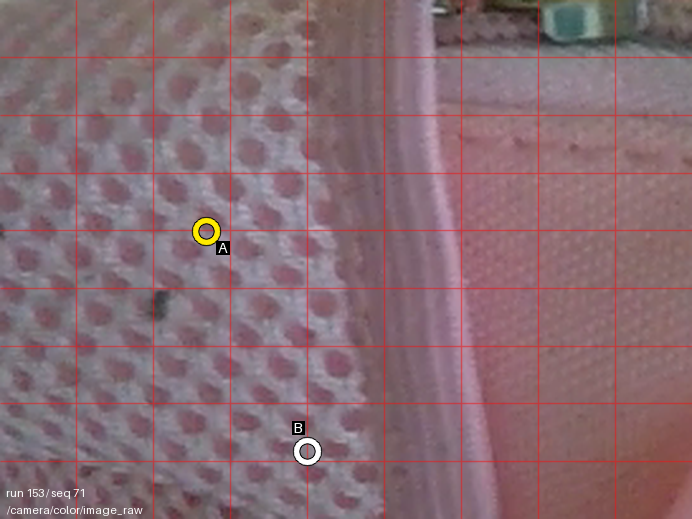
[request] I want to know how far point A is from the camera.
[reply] 8.1cm
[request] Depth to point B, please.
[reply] 8.3cm
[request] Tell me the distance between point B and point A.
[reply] 1.9cm
